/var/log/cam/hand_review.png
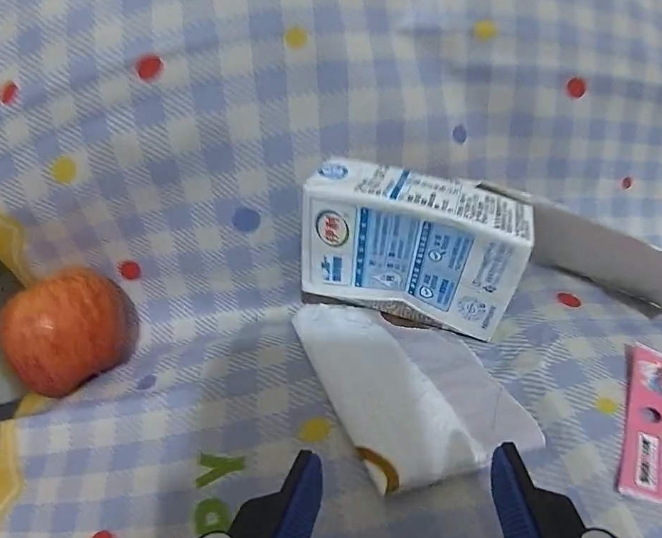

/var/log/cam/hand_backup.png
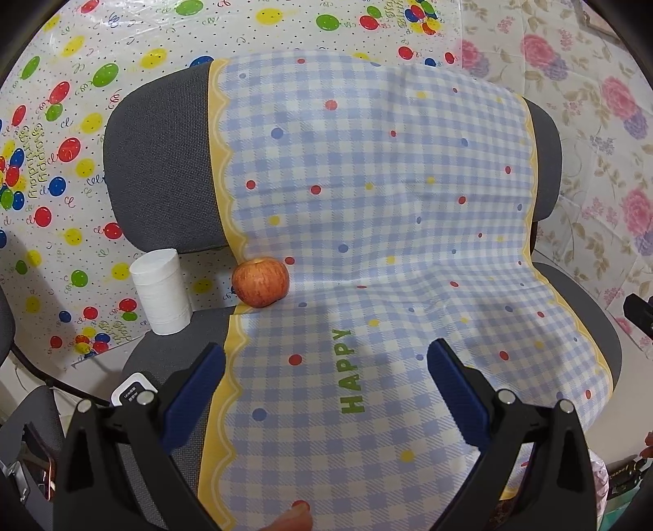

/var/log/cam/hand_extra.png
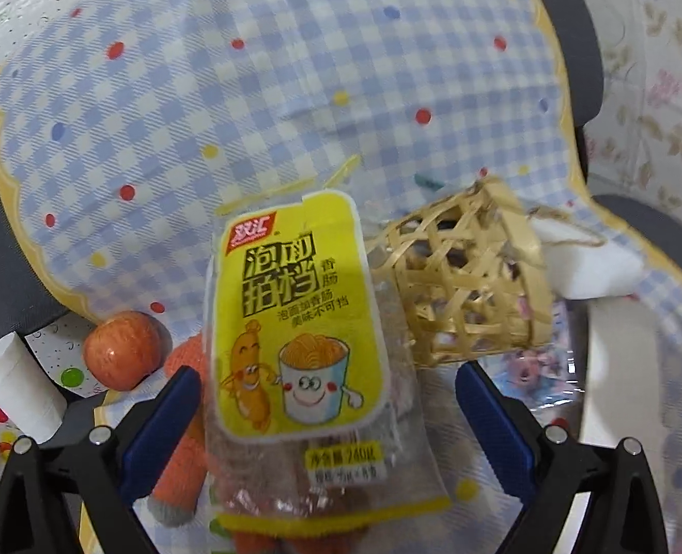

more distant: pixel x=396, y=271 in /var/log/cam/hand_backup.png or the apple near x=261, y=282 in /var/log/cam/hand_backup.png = Pixel x=396, y=271 in /var/log/cam/hand_backup.png
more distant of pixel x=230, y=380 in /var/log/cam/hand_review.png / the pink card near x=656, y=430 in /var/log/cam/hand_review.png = Pixel x=230, y=380 in /var/log/cam/hand_review.png
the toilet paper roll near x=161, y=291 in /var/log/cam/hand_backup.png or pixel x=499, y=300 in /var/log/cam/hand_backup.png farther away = Pixel x=499, y=300 in /var/log/cam/hand_backup.png
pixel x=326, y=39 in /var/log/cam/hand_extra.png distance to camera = 19.7 centimetres
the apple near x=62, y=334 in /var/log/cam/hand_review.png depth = 19.7 centimetres
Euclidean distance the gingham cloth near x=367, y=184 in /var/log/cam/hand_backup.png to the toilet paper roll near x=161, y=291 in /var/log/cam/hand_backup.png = 30.7 centimetres
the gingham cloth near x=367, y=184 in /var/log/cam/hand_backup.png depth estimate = 31.8 centimetres
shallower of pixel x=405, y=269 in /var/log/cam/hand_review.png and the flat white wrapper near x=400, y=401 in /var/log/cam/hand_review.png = The flat white wrapper near x=400, y=401 in /var/log/cam/hand_review.png
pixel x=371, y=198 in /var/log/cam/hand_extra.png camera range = 27.7 centimetres
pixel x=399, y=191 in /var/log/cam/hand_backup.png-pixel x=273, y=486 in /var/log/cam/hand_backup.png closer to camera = Pixel x=273, y=486 in /var/log/cam/hand_backup.png
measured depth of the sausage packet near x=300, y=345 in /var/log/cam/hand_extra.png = 12.2 centimetres
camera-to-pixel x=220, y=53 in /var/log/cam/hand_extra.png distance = 17.6 centimetres
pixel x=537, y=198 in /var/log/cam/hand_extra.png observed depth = 30.0 centimetres
